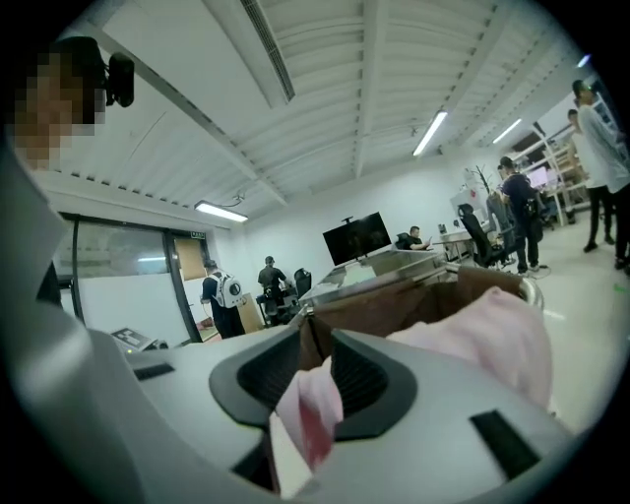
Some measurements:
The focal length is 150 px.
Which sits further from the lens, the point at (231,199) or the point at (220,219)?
the point at (220,219)

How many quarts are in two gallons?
There are eight quarts in two gallons.

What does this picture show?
It shows a gripper's fisheye view of pink fabric up close, with people working in a bright white room behind it.

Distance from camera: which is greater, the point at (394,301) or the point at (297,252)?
the point at (297,252)

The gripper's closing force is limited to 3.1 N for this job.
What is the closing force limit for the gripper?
The closing force limit is 3.1 N.

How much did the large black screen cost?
Can't tell from the photo.

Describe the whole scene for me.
The view is through a wide fisheye lens inside a white room with a ribbed ceiling and long bright lights. In front is a grey device with a black gripper near some pink fabric, and a brown container sits just behind it. Several people stand or sit around the room, with desks, chairs and a large dark screen in the background.

